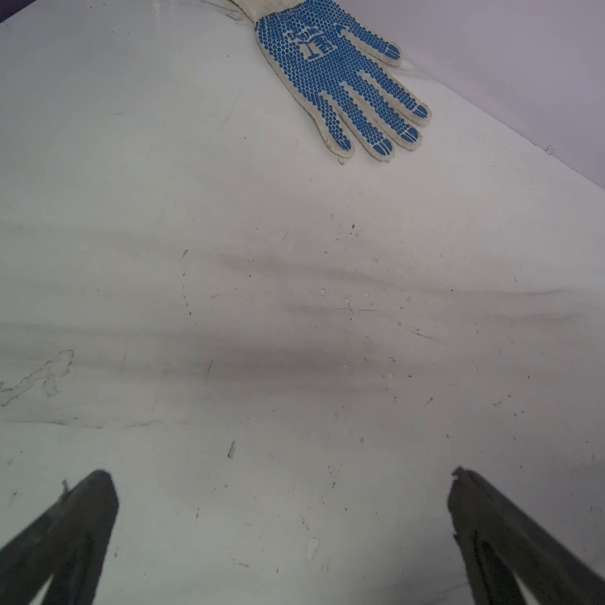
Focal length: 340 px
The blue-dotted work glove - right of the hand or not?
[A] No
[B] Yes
[B]

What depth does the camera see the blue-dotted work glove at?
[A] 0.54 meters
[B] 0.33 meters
[B]

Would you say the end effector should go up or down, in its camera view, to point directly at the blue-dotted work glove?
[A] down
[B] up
[B]

